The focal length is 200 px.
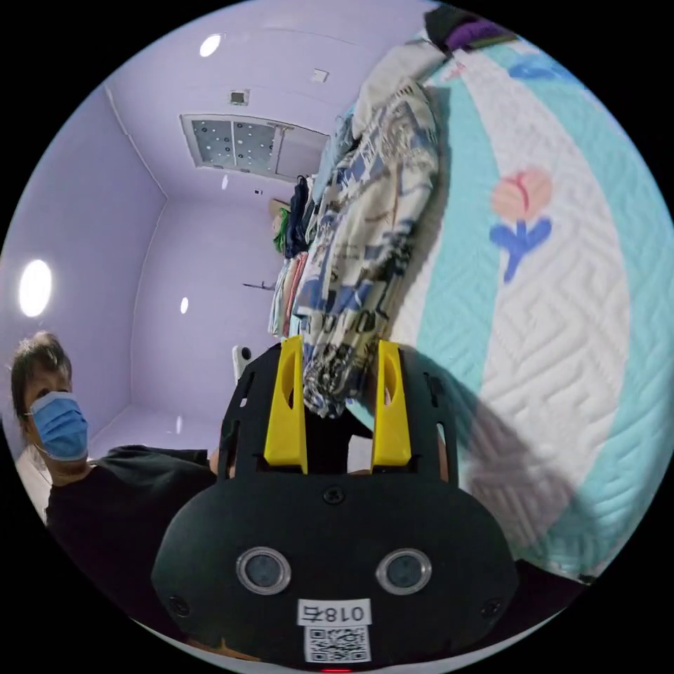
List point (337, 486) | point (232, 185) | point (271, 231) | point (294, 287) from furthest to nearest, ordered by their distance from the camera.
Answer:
point (271, 231) → point (232, 185) → point (294, 287) → point (337, 486)

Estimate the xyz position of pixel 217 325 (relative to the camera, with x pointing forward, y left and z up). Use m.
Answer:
(2.321, 1.606, 0.256)

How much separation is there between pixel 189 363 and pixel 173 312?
730mm

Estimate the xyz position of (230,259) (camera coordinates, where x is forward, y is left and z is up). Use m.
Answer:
(2.234, 1.434, 1.118)

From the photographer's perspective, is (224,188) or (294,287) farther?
(224,188)

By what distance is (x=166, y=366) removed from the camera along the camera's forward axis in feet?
7.10

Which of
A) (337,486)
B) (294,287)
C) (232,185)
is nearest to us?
(337,486)

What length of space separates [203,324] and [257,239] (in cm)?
132.8

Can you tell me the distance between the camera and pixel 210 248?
2124 mm

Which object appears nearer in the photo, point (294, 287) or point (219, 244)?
point (294, 287)

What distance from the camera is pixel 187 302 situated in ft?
7.04

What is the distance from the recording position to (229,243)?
86.21 inches

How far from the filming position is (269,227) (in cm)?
230.8

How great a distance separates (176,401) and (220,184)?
2984 millimetres

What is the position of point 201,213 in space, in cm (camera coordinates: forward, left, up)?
(197.5, 191.8, 181.7)

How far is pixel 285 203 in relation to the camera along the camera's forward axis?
2019 mm

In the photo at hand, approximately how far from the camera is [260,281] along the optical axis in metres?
2.39

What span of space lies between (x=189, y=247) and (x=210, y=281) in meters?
0.61

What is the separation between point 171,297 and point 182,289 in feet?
0.64

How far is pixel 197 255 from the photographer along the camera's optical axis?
6.836ft

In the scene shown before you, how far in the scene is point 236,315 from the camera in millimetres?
2376

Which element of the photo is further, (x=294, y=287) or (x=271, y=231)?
(x=271, y=231)

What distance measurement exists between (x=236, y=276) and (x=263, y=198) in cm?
106.3
